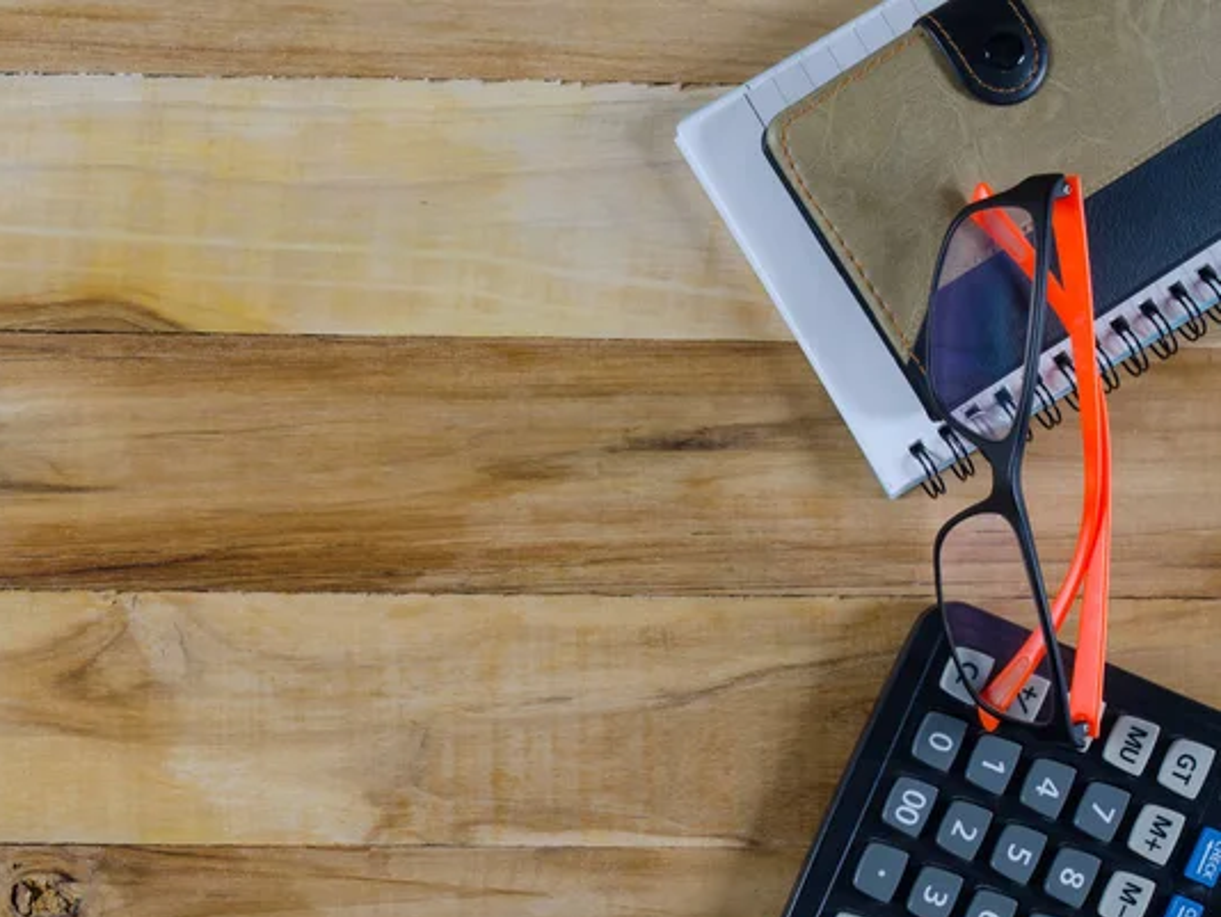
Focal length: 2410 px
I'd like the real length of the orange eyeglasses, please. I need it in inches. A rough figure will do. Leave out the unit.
5
